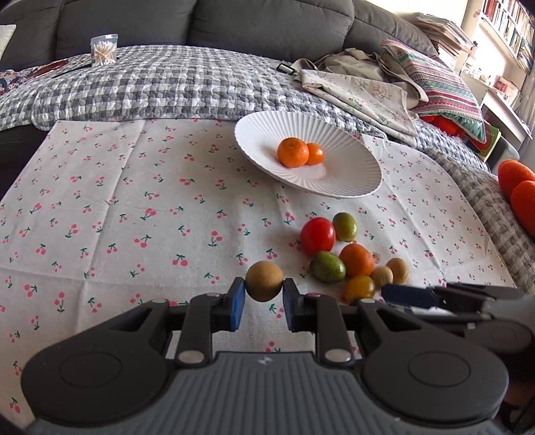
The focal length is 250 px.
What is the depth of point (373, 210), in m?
0.32
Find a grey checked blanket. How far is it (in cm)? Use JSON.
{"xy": [153, 80], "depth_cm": 36.0}
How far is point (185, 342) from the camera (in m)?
0.07
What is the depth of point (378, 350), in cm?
5.9
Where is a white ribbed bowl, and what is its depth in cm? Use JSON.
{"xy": [350, 171], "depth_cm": 34.2}
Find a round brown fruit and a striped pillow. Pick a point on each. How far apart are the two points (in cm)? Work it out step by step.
Round brown fruit: pixel (264, 277), depth ≈ 14.5 cm
Striped pillow: pixel (452, 100), depth ≈ 53.0 cm
Offset across the image ≈ 71.1 cm
Depth offset = 53.0 - 14.5 = 38.5 cm
Straight-line distance = sqrt(offset across the image^2 + depth offset^2) = sqrt(71.1^2 + 38.5^2) = 80.9 cm
